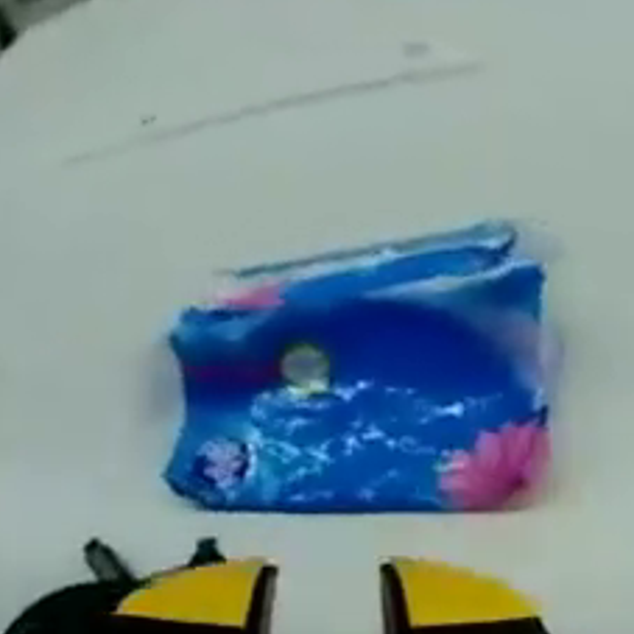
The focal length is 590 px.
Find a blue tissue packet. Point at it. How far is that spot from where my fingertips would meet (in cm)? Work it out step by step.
Where the fingertips would meet: at (360, 519), depth ≈ 12.8 cm
Blue tissue packet: at (370, 378), depth ≈ 19.1 cm
Ahead = object depth - fingertip depth = 19.1 - 12.8 = 6.3 cm
Right of the fingertips ≈ 0.8 cm
Down from the fingertips ≈ -2.3 cm
Distance = √(ahead² + right² + down²) = √(6.3² + 0.8² + (-2.3)²) = 6.8 cm
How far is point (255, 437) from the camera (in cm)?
19.4
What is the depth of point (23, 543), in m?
0.199
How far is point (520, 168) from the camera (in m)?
0.258
